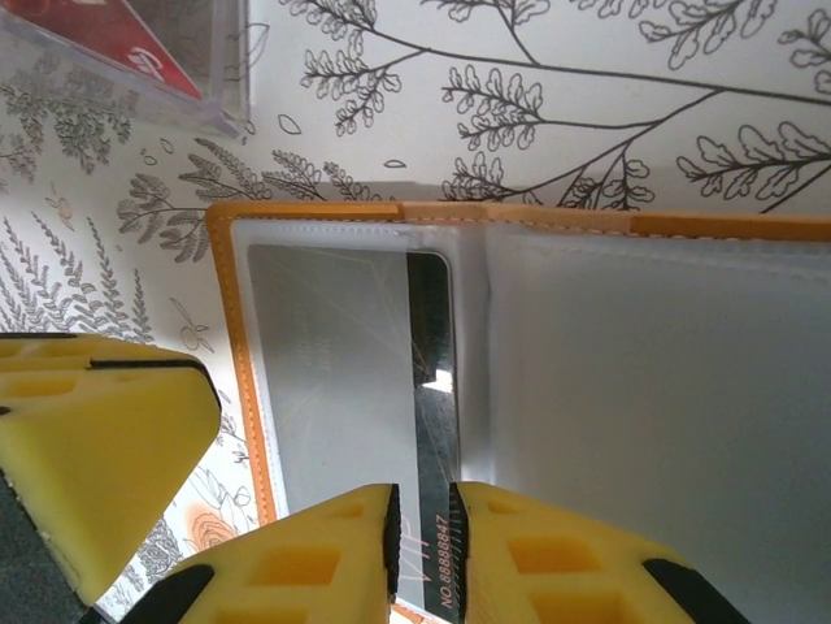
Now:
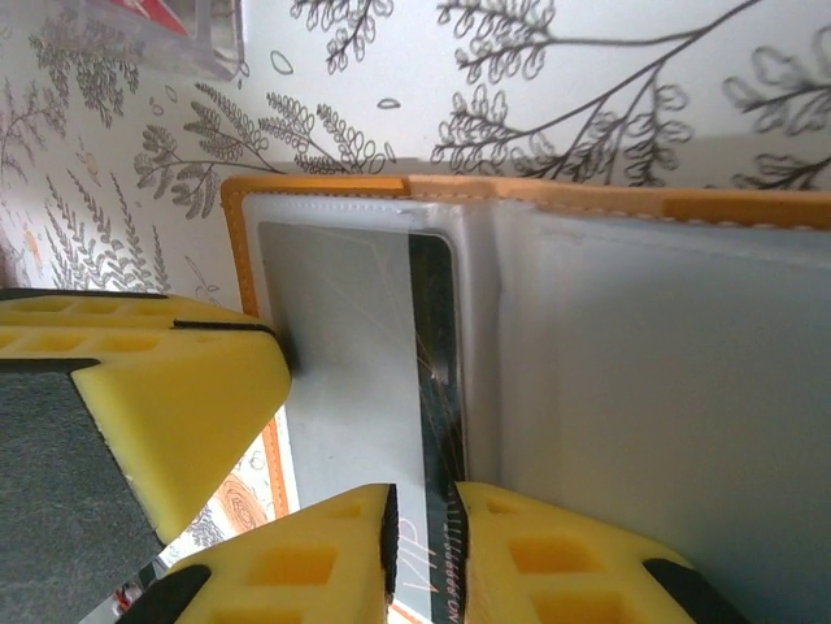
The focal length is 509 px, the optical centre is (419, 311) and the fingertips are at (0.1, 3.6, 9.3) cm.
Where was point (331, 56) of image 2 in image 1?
[340, 122]
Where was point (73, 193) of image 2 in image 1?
[37, 236]
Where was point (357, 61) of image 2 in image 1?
[366, 127]
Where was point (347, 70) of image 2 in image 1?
[355, 134]
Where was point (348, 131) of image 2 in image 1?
[355, 186]
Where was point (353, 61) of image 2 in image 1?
[362, 127]
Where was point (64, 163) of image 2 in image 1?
[29, 207]
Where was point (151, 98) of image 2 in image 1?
[143, 149]
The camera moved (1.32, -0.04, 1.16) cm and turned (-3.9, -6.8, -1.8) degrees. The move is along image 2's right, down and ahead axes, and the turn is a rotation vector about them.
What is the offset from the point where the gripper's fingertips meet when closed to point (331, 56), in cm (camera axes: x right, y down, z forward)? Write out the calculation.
Same point in image 1: (340, 122)
Lens distortion: small
Without the rotation = (340, 122) rotated by (3.9, 6.8, 1.8) degrees = (406, 82)
Disparity in x = 406 - 331 = 75 px
Pixels from centre = 406 - 419 = -13 px
Depth = (focal length * move right - pixels from centre * move ahead) / disparity = (509 * 1.32 - (-13) * 1.16) / 75 = (671.88 - (-15.08)) / 75 = 686.96 / 75 = 9.2 cm
Right of the camera = (x - centre x) * depth / focal length = (331 - 419) * 9.2 / 509 = -1.6 cm
Down from the camera = (y - centre y) * depth / focal length = (56 - 311) * 9.2 / 509 = -4.6 cm
From the fingertips = (right, down, depth) - fingertips = (-1.6, -4.6, 9.2) - (0.1, 3.6, 9.3) = (-1.7, -8.2, -0.1) cm
Between the fingers? no
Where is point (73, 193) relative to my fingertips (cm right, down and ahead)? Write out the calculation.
Same point in image 1: (37, 236)
Lens distortion: small
Without the rotation = (37, 236) rotated by (3.9, 6.8, 1.8) degrees = (123, 197)
Disparity in x = 123 - 73 = 50 px
Pixels from centre = 123 - 419 = -296 px
Depth = (focal length * move right - pixels from centre * move ahead) / disparity = (509 * 1.32 - (-296) * 1.16) / 50 = (671.88 - (-343.36)) / 50 = 1015.24 / 50 = 20.3 cm
Right of the camera: about -14.0 cm
Down from the camera: about -4.8 cm
From the fingertips = (right, down, depth) - fingertips = (-14.0, -4.8, 20.3) - (0.1, 3.6, 9.3) = (-14.1, -8.4, 11.0) cm
Between the fingers? no
